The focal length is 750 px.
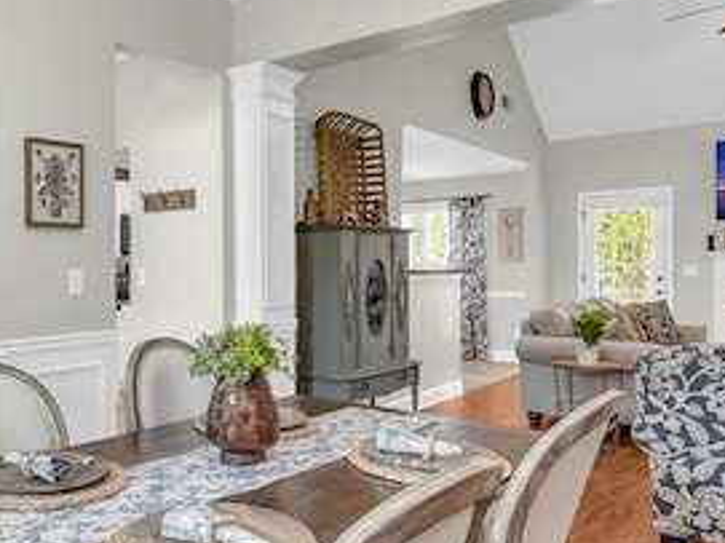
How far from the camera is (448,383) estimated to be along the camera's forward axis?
713 centimetres

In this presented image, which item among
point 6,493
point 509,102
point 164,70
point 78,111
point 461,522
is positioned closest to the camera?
point 461,522

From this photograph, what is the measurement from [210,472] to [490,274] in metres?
8.12

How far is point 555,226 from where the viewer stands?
9730 millimetres

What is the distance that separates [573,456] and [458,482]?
2.23 feet

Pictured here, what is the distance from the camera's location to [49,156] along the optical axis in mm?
3064

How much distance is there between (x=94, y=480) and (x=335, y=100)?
168 inches

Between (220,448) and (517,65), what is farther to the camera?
(517,65)

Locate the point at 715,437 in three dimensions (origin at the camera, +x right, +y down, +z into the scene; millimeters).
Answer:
(1286, 638, 3324)

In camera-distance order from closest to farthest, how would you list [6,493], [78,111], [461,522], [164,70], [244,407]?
[461,522], [6,493], [244,407], [78,111], [164,70]

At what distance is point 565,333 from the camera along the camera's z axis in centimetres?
599

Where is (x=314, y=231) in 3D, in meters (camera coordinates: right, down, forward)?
(-0.34, -0.25, 4.80)

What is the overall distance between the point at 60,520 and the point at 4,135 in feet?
6.66

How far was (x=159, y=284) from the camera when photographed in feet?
14.2

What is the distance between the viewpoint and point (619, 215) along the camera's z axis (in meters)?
9.50

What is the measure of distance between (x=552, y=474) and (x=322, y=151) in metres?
3.89

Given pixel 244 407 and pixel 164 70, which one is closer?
pixel 244 407

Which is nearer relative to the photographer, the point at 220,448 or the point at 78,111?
the point at 220,448

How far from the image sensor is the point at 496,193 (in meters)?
9.60

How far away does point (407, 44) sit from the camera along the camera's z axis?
3.89m

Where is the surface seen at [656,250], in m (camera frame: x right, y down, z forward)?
(3.03, -0.23, 9.27)

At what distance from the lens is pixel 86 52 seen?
10.7 ft

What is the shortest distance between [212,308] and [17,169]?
1.45 m
